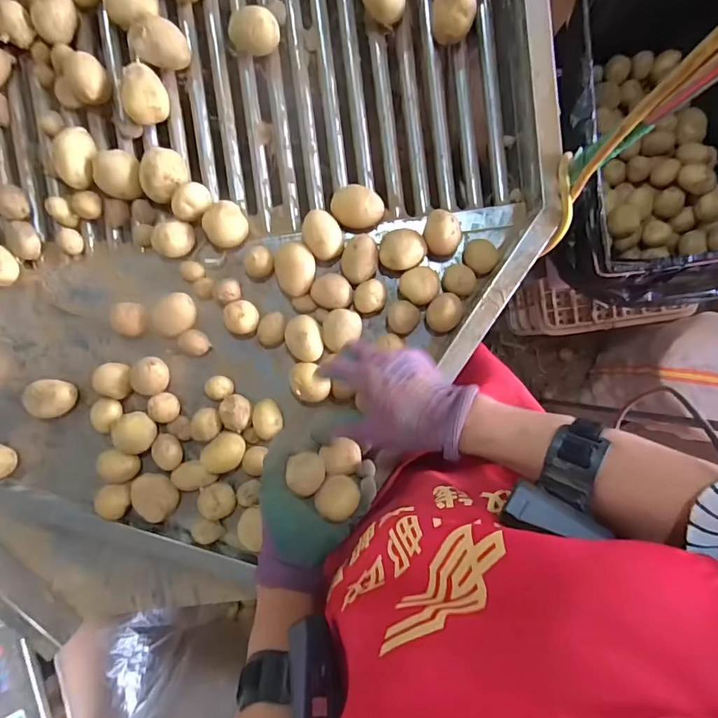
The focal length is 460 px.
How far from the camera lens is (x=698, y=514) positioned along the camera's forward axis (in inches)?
10.95

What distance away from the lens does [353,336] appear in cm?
52.0

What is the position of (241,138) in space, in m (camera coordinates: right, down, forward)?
(-0.139, -0.262, 0.546)

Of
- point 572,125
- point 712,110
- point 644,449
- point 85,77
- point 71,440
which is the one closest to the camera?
point 644,449

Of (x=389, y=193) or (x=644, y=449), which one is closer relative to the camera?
(x=644, y=449)

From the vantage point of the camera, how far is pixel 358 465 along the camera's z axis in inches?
18.20

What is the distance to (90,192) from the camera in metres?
0.53

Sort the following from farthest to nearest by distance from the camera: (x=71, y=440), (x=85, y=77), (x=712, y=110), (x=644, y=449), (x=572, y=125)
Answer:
(x=712, y=110) > (x=572, y=125) > (x=71, y=440) > (x=85, y=77) > (x=644, y=449)

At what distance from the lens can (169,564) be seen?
58.2 centimetres

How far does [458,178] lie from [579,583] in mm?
448

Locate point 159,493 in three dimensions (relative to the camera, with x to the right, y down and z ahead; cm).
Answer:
(-23.6, 16.0, 54.6)

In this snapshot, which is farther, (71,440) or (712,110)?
(712,110)

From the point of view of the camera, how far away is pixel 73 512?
0.58m

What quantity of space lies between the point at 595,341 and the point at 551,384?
0.16 metres

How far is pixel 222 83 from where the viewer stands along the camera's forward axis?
0.54 m

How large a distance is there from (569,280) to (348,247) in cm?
45.0

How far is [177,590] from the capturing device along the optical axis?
23.05 inches

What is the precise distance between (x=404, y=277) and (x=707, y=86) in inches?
11.47

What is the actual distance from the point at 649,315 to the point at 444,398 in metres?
0.84

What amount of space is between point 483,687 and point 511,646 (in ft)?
0.08

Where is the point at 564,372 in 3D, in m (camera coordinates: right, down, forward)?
(0.564, 0.038, 1.265)

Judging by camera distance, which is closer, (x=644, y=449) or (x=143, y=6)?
(x=644, y=449)

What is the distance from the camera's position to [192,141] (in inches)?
21.57
